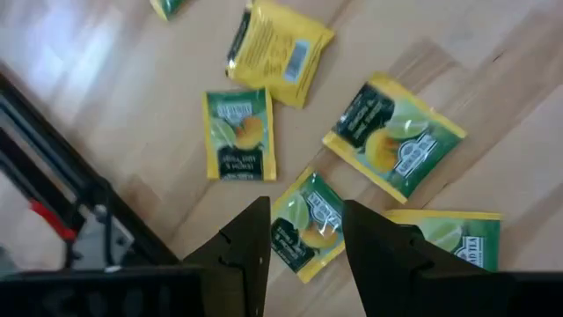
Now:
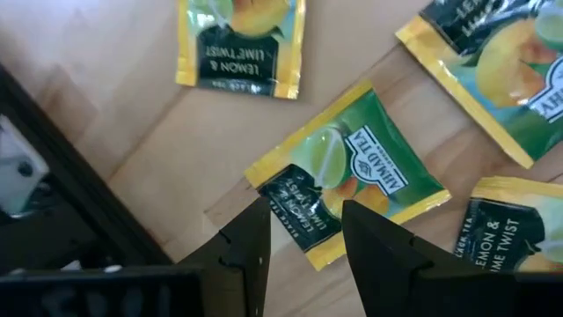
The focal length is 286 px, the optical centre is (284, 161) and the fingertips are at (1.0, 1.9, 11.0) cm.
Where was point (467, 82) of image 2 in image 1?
[362, 161]
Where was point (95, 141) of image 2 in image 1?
[158, 218]
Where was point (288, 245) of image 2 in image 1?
[284, 270]
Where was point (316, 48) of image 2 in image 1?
[282, 151]
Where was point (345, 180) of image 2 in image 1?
[310, 223]
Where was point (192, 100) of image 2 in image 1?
[217, 187]
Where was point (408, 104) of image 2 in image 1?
[336, 177]
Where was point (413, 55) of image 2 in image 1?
[332, 150]
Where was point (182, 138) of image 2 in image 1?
[213, 210]
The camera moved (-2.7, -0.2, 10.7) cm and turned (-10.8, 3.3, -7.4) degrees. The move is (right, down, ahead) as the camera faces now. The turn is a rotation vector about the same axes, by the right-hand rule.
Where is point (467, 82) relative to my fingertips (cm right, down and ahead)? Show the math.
In image 1: (362, 161)
Lens distortion: small
Without the rotation = (362, 161) rotated by (10.8, -3.3, 7.4) degrees = (348, 116)
Disparity in x = 348 - 467 = -119 px
Pixels from centre = 348 - 284 = 64 px
Depth = (focal length * move right - pixels from centre * move ahead) / disparity = (286 * (-2.7) - 64 * 10.7) / (-119) = (-772.2 - 684.8) / (-119) = -1457 / (-119) = 12.2 cm
Right of the camera = (x - centre x) * depth / focal length = (467 - 284) * 12.2 / 286 = 7.8 cm
Down from the camera = (y - centre y) * depth / focal length = (82 - 161) * 12.2 / 286 = -3.4 cm
From the fingertips = (right, down, depth) - fingertips = (7.8, -3.4, 12.2) - (1.0, 1.9, 11.0) = (6.8, -5.3, 1.2) cm
If I closed now, would that point be between the fingertips? no
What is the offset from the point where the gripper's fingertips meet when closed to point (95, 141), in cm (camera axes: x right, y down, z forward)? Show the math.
In image 1: (158, 218)
Lens distortion: small
Without the rotation = (158, 218) rotated by (10.8, -3.3, 7.4) degrees = (137, 146)
Disparity in x = 137 - 95 = 42 px
Pixels from centre = 137 - 284 = -147 px
Depth = (focal length * move right - pixels from centre * move ahead) / disparity = (286 * (-2.7) - (-147) * 10.7) / 42 = (-772.2 - (-1572.9)) / 42 = 800.7 / 42 = 19.1 cm
Right of the camera = (x - centre x) * depth / focal length = (95 - 284) * 19.1 / 286 = -12.6 cm
Down from the camera = (y - centre y) * depth / focal length = (141 - 161) * 19.1 / 286 = -1.3 cm
From the fingertips = (right, down, depth) - fingertips = (-12.6, -1.3, 19.1) - (1.0, 1.9, 11.0) = (-13.6, -3.2, 8.1) cm
If I closed now, would that point be between the fingertips? no
